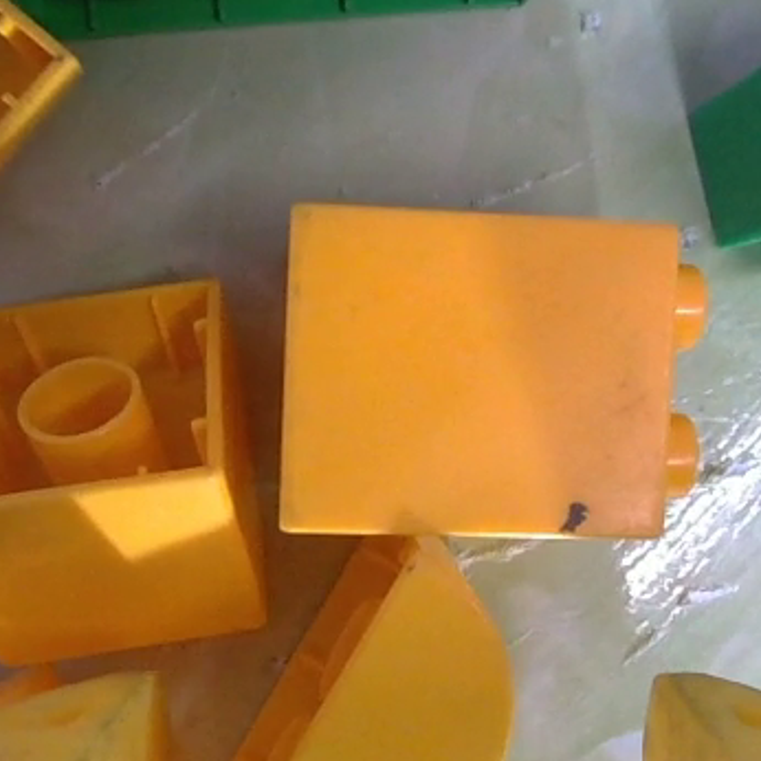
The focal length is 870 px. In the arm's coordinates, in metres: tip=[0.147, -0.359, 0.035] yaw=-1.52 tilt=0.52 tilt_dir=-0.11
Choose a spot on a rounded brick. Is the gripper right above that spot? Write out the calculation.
Rounded brick: at (353, 744)
Going straight down, the gripper lands at: (405, 660)
Offset right in the image ≈ -0.006 m
Offset up in the image ≈ -0.005 m
Image right, in the arm's axes = (cos(yaw), sin(yaw)) = (cos(-1.52), sin(-1.52)) = (0.051, -0.999)
Image up, in the arm's axes = (-sin(yaw), cos(yaw)) = (0.999, 0.051)
Move = offset right * image right + offset up * image up = -0.006 * (0.051, -0.999) + (-0.005) * (0.999, 0.051) = (-0.005, 0.006) m
New position = tip + move = (0.147, -0.359) + (-0.005, 0.006) = (0.142, -0.353) m
Distance to move = sqrt((-0.005)^2 + 0.006^2) = 0.008 m
Lined up (within 0.02 m)? 0.008 < 0.02, so yes
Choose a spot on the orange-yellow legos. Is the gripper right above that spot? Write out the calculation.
Orange-yellow legos: at (473, 375)
Going straight down, the gripper lands at: (405, 660)
Offset right in the image ≈ 0.006 m
Offset up in the image ≈ 0.031 m
Image right, in the arm's axes = (cos(yaw), sin(yaw)) = (cos(-1.52), sin(-1.52)) = (0.051, -0.999)
Image up, in the arm's axes = (-sin(yaw), cos(yaw)) = (0.999, 0.051)
Move = offset right * image right + offset up * image up = 0.006 * (0.051, -0.999) + 0.031 * (0.999, 0.051) = (0.031, -0.004) m
New position = tip + move = (0.147, -0.359) + (0.031, -0.004) = (0.178, -0.363) m
Distance to move = sqrt(0.031^2 + (-0.004)^2) = 0.031 m
Lined up (within 0.02 m)? 0.031 >= 0.02, so no
